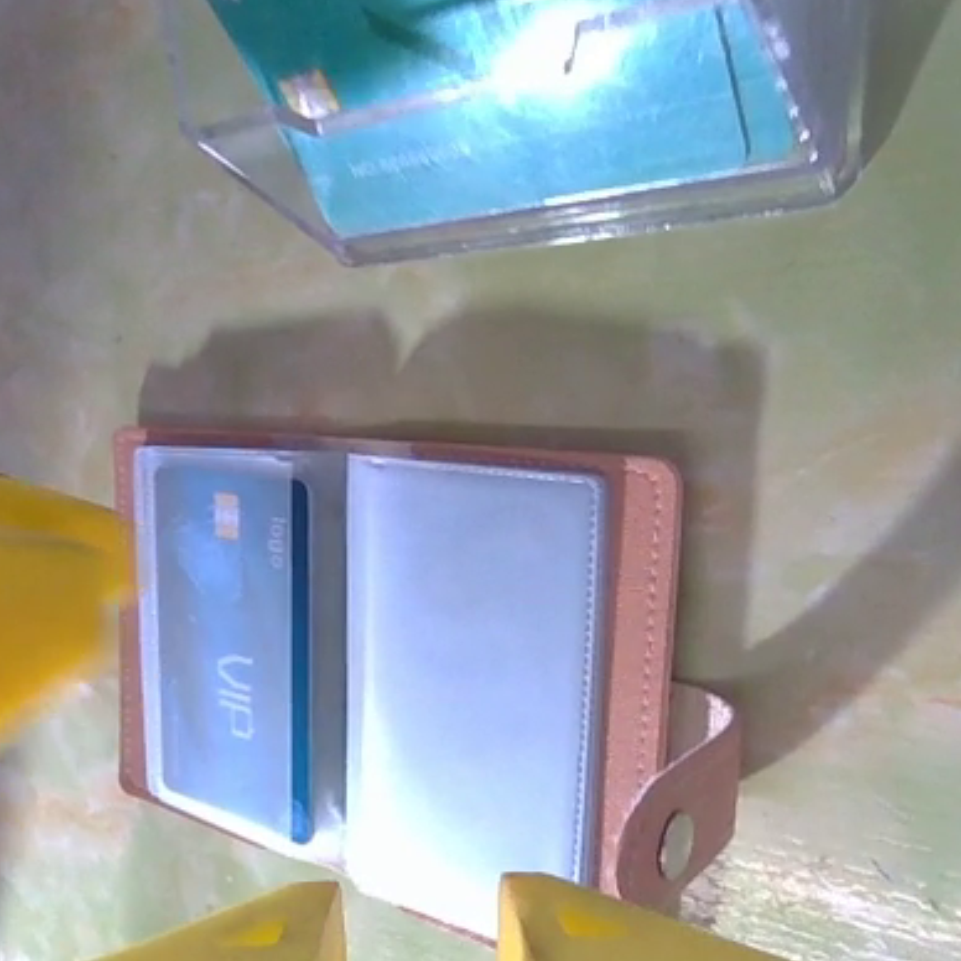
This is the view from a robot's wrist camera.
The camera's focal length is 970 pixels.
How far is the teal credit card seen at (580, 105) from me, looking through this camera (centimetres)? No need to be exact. Roughly 15 cm from the viewpoint.
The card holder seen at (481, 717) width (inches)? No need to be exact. Looks like 4 in.
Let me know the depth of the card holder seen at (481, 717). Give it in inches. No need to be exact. Close to 7 in.
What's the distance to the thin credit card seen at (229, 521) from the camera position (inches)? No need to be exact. 9 in from the camera.
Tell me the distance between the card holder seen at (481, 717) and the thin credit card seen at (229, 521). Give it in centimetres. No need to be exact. Looks like 8 cm.
